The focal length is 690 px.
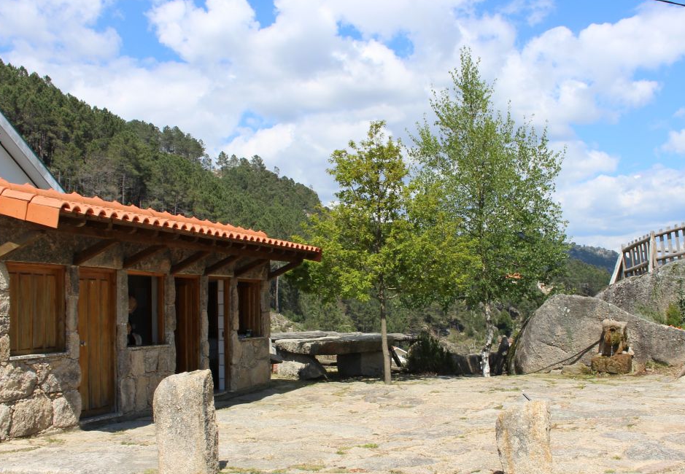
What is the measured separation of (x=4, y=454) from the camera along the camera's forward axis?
6.88 m

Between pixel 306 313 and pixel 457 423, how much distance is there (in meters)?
45.1

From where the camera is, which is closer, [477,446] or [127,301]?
[477,446]

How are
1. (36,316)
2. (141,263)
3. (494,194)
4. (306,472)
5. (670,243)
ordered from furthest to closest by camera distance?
1. (494,194)
2. (670,243)
3. (141,263)
4. (36,316)
5. (306,472)

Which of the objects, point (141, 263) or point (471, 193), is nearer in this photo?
point (141, 263)

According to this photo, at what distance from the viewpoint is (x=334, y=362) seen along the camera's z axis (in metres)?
19.7

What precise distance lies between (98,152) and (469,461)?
140 feet

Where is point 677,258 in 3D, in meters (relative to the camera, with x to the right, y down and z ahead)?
(7.98, 0.51, 15.91)

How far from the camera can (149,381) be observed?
395 inches

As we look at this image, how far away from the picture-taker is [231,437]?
778cm

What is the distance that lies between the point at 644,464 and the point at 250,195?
6678 cm

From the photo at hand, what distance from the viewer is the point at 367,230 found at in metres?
13.5

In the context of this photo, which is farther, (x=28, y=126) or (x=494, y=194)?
(x=28, y=126)

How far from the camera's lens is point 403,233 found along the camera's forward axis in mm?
13170

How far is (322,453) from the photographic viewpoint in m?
6.75

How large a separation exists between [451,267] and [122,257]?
659 centimetres

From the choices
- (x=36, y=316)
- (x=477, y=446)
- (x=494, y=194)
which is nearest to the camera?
(x=477, y=446)

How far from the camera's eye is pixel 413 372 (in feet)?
58.2

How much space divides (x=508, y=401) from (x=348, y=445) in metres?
3.69

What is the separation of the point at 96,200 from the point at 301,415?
13.1ft

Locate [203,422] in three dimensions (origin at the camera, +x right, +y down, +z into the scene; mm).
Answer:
(-1121, 1502, 5598)

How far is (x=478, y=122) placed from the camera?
1992 cm

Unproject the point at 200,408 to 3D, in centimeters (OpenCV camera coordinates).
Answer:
(-114, 139, 560)
